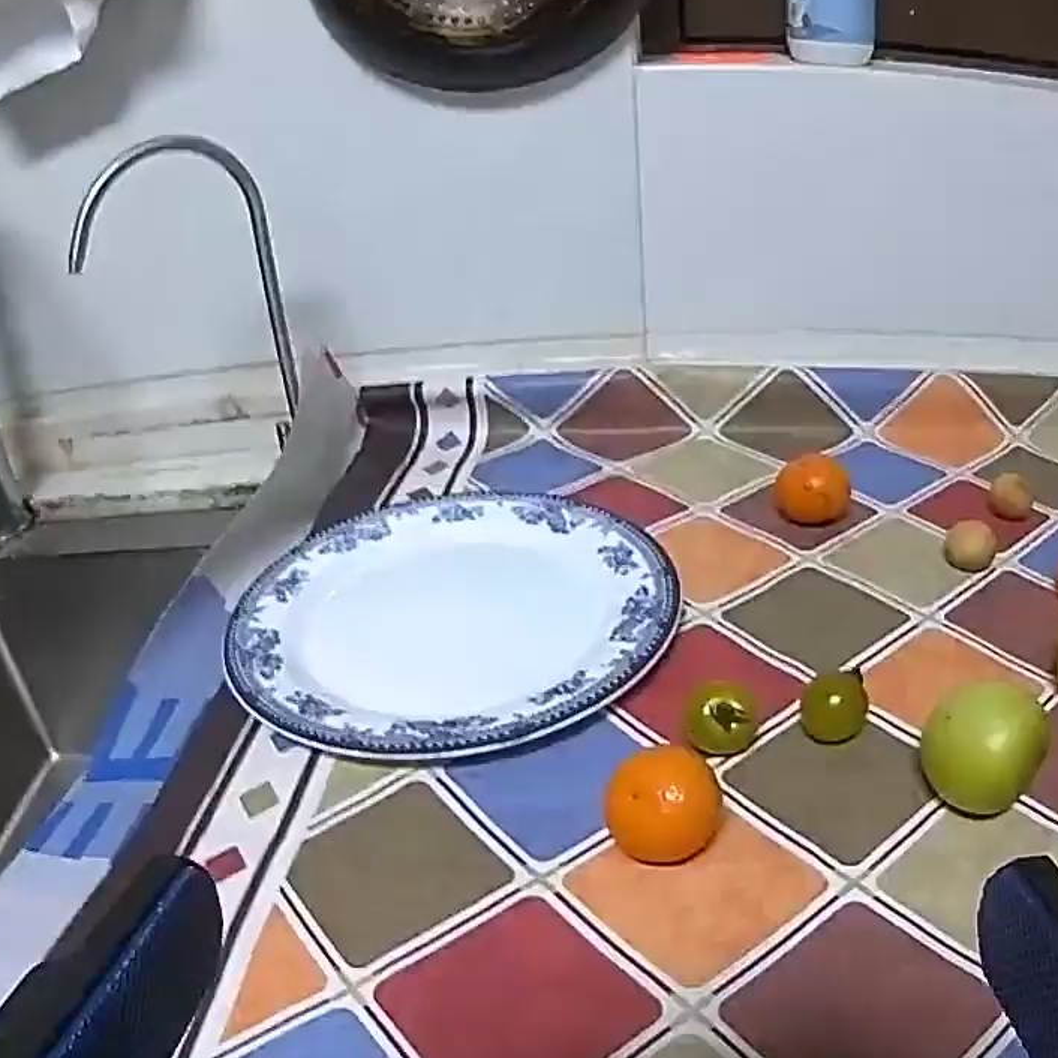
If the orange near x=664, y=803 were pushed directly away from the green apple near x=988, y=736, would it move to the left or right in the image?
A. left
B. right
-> A. left
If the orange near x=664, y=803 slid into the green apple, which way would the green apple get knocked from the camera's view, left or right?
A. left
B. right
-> B. right
